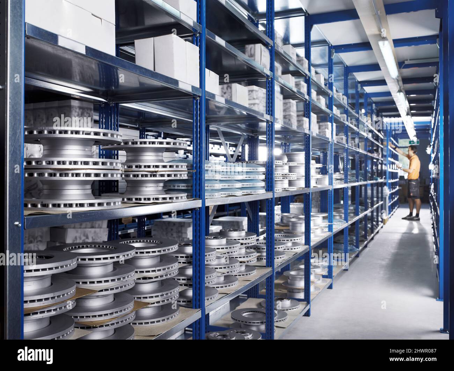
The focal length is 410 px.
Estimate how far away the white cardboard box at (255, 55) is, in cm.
354.3
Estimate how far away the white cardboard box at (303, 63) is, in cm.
474.6
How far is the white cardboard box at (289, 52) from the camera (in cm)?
434.4
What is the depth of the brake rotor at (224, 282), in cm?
308.4
